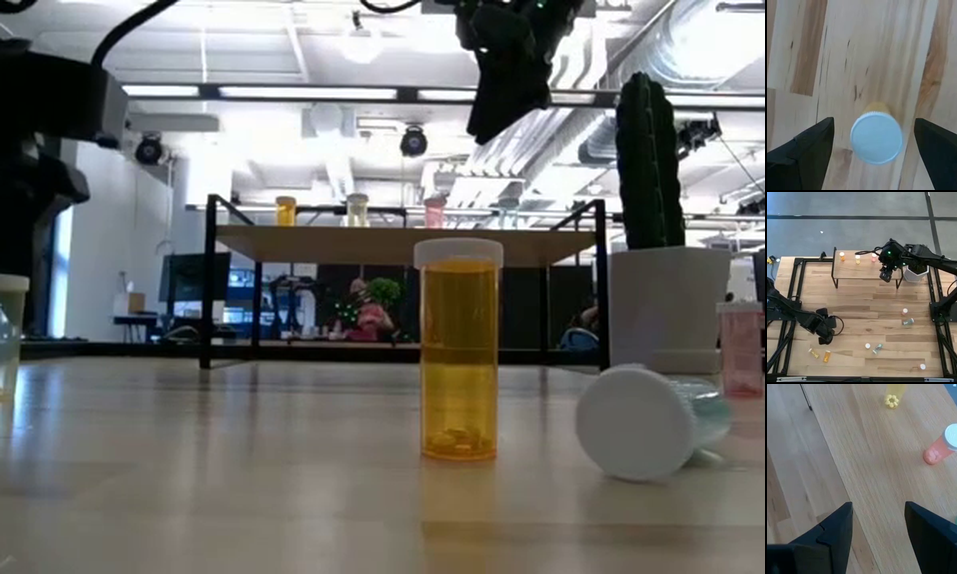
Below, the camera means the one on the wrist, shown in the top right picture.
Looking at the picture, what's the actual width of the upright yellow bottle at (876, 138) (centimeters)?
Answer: roughly 2.4 cm
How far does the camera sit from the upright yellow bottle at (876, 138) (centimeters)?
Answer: Its depth is about 7.7 cm.
